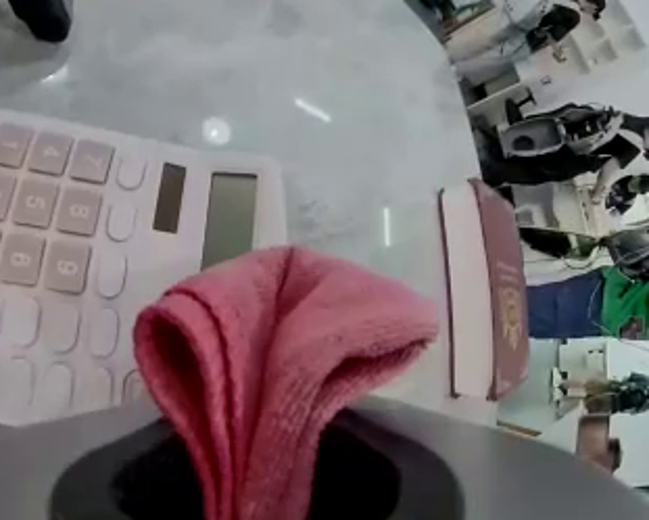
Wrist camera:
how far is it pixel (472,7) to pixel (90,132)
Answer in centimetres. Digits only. 433.1
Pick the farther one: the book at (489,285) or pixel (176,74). book at (489,285)
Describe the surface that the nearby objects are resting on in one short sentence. They are on a shiny, pale grey tabletop with a faintly mottled look.
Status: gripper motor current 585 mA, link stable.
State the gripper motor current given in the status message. 585 mA
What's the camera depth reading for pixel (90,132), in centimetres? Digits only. 10.0
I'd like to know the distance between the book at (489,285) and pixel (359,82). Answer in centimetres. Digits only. 22.9
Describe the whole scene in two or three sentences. A folded pinkish-red cloth is at the gripper in the foreground, above a glossy pale tabletop. A light-coloured calculator with a small grey screen lies to the left, and a thick book with a dark red cover is to the right. The background on the right shows a cluttered room with people and equipment, appearing turned on its side.
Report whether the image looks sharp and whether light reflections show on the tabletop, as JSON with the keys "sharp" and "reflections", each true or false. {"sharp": false, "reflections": true}
